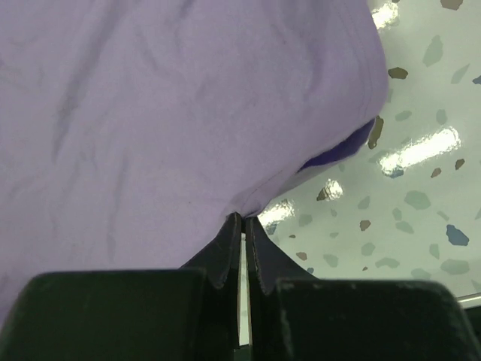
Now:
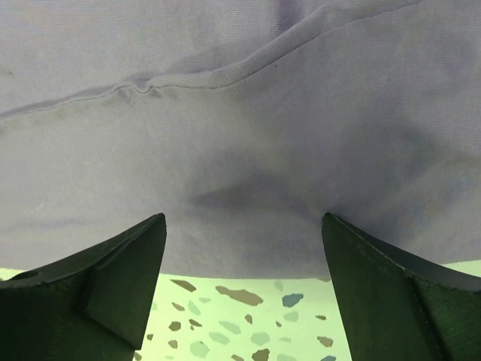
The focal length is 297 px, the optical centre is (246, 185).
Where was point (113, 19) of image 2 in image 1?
[153, 96]
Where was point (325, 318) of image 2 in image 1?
[294, 236]
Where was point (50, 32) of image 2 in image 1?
[127, 109]
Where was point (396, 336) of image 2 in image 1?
on the gripper
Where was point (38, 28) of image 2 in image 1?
[122, 109]
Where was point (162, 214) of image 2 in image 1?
on the gripper
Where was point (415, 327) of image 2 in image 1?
on the gripper
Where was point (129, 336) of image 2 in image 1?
on the gripper
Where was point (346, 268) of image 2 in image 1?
on the gripper
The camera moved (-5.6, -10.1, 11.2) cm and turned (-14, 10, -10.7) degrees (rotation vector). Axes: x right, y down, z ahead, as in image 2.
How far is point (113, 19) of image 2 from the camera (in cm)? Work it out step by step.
In image 1: (153, 96)
Lens distortion: small
Without the rotation = (153, 96) rotated by (14, -10, 10.7) degrees = (106, -27)
Parallax in y = -27 − 19 = -46 px
Pixels from centre = -27 − 185 = -212 px
Depth = (focal length × move down − pixels from centre × move ahead) ÷ parallax = (297 × (-10.1) − (-212) × 11.2) ÷ (-46) = (-2999.7 − (-2374.4)) ÷ (-46) = -625.3 ÷ (-46) = 13.6 cm
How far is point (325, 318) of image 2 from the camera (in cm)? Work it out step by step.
In image 1: (294, 236)
Lens distortion: small
Without the rotation = (294, 236) rotated by (14, -10, 10.7) degrees = (238, 166)
Parallax in y = 166 − 318 = -152 px
Pixels from centre = 166 − 185 = -19 px
Depth = (focal length × move down − pixels from centre × move ahead) ÷ parallax = (297 × (-10.1) − (-19) × 11.2) ÷ (-152) = (-2999.7 − (-212.8)) ÷ (-152) = -2786.9 ÷ (-152) = 18.3 cm
